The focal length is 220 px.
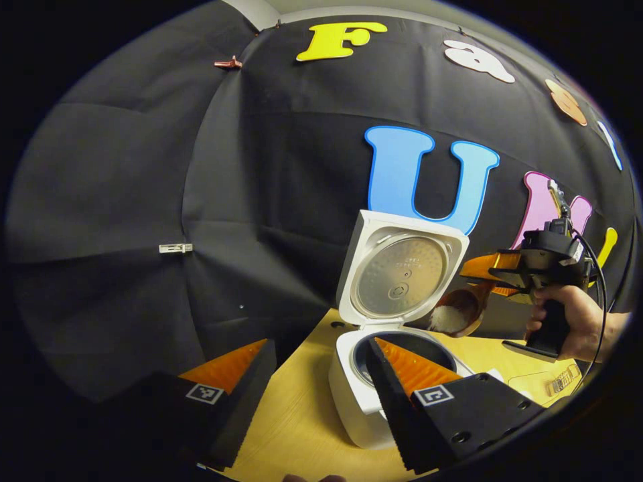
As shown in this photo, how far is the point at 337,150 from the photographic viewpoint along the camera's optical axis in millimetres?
458

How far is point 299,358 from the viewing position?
444mm

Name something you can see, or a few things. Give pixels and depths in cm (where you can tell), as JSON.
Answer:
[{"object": "rice cooker", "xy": [357, 402], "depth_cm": 19.7}, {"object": "raised lid", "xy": [400, 268], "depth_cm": 34.1}, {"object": "wooden spoon", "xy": [460, 311]}]

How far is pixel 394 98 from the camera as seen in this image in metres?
0.367

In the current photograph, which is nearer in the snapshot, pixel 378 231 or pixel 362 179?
pixel 378 231

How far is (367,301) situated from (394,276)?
0.070m

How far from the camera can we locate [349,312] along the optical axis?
14.03 inches

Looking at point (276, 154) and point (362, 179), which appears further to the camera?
point (276, 154)

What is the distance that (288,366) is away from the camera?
409mm

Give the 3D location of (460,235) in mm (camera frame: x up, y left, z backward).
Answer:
(13, -248, -327)

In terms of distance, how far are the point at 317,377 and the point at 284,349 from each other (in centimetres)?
37.2

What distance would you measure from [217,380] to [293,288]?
1.926ft

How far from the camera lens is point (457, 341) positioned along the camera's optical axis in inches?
20.60

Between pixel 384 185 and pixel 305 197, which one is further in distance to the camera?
pixel 305 197

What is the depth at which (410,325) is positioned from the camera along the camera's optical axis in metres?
0.605

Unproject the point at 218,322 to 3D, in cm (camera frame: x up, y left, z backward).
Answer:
(-29.2, 33.0, -58.4)

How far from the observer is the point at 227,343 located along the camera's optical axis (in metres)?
0.604

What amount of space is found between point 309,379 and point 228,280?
38.9 centimetres
